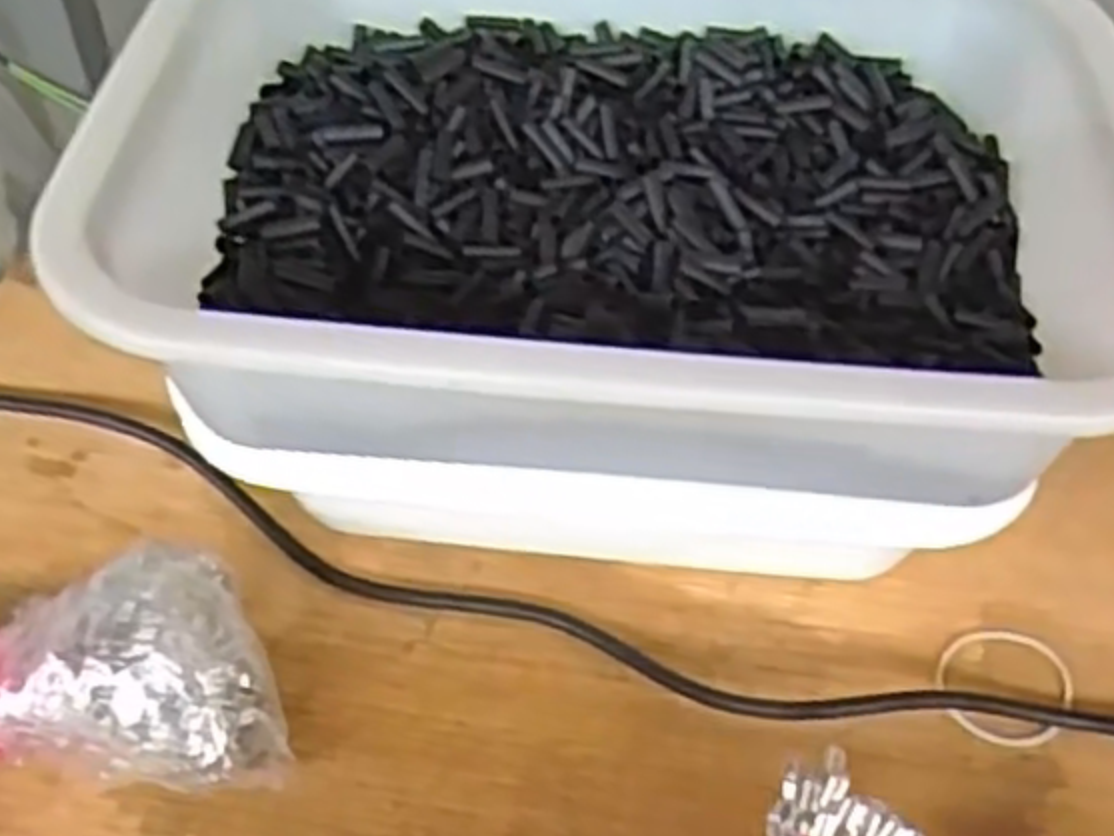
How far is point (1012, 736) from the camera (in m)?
0.458
